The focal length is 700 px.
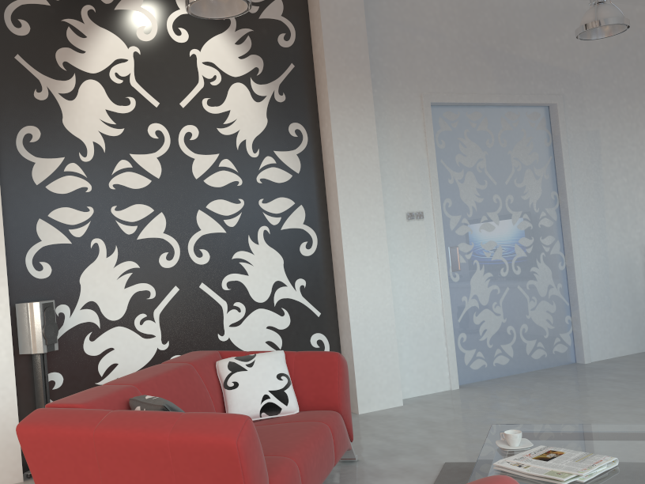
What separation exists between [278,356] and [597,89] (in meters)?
4.71

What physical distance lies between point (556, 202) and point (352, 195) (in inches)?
93.7

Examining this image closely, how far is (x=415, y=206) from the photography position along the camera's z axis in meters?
5.98

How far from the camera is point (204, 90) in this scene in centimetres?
523

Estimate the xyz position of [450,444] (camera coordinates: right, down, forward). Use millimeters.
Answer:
(788, 1253, 4373)

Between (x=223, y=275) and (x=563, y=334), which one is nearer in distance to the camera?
(x=223, y=275)

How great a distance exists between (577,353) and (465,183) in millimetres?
1992

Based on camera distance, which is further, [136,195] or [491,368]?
[491,368]

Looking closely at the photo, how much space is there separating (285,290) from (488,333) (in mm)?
2040

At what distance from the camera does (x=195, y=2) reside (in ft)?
13.3

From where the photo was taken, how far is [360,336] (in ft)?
17.9

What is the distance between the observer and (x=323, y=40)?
5466 millimetres

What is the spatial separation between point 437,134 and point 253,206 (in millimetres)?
1912

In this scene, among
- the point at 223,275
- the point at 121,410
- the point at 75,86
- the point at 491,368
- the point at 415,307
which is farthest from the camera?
the point at 491,368

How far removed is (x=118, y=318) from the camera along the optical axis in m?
4.86

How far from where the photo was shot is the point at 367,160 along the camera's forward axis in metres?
5.57

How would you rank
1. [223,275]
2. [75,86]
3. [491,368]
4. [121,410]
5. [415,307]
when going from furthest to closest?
[491,368], [415,307], [223,275], [75,86], [121,410]

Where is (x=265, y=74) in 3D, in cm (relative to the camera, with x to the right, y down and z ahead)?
(-44, -131, 545)

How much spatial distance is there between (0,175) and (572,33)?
536 cm

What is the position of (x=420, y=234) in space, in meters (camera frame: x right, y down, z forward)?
(0.83, -0.06, 5.98)

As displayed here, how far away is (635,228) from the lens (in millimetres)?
7084

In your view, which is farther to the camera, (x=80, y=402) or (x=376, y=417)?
(x=376, y=417)

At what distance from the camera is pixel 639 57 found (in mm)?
7257
